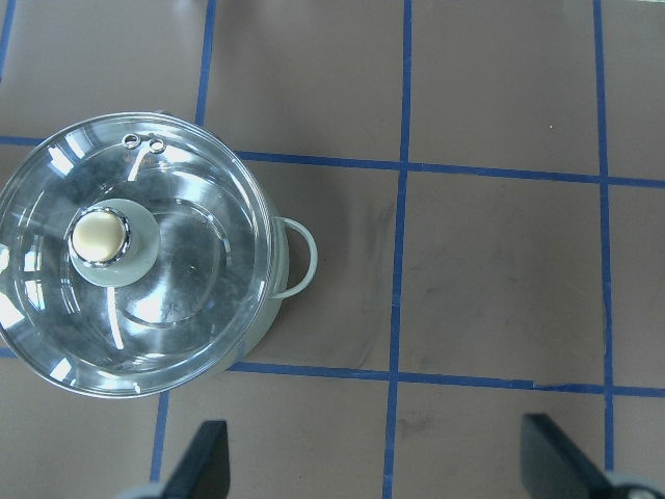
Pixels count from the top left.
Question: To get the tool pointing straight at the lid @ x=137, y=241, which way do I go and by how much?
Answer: left by 0.162 m and up by 0.045 m

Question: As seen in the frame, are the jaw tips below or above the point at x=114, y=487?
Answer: above

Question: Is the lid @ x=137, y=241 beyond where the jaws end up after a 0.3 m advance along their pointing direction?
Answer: no

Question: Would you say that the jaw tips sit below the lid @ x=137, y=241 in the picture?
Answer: yes

